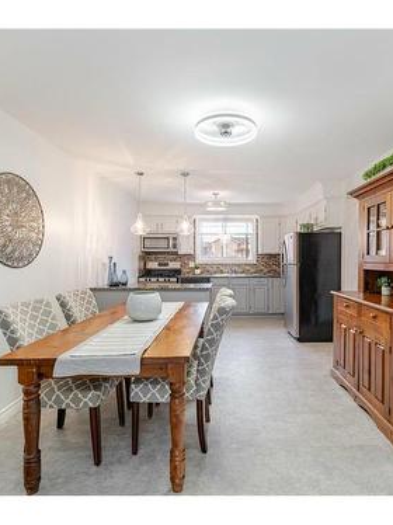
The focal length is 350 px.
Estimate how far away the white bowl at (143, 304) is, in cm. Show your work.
Endpoints: (125, 306), (161, 306)
Real size: about 27.3 cm
Size in pixels = 161 - 125 = 36 px
Distance = focal length * real size / size in pixels = 350 * 27.3 / 36 = 265.4 cm
